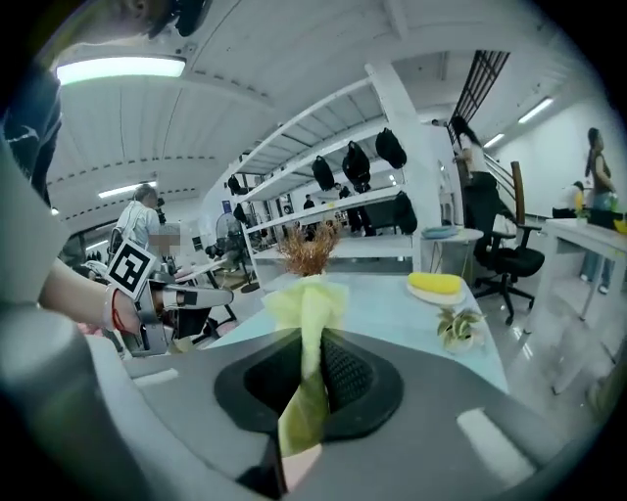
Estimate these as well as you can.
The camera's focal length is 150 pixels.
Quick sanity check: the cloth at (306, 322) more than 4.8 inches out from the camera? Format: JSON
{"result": false}
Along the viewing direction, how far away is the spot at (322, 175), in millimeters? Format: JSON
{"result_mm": 1026}
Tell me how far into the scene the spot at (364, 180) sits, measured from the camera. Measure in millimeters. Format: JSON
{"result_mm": 912}
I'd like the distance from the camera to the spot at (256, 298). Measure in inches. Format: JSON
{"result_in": 86.0}
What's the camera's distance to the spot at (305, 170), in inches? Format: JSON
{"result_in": 53.4}
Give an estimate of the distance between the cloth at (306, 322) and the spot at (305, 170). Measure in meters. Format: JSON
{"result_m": 1.533}
